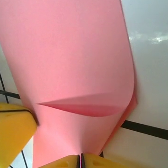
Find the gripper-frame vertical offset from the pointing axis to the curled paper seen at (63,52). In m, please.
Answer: 0.051 metres up
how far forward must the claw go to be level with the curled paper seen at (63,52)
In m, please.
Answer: 0.021 metres
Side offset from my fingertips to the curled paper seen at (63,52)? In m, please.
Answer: 0.009 metres left
